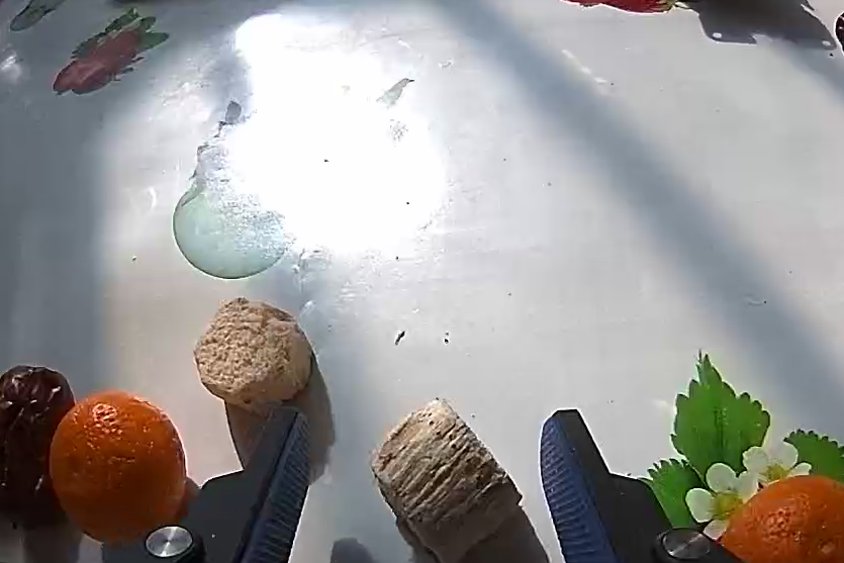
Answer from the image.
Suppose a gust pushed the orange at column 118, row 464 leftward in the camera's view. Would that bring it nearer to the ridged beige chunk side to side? no
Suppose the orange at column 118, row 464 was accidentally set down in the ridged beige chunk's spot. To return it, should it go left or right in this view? left
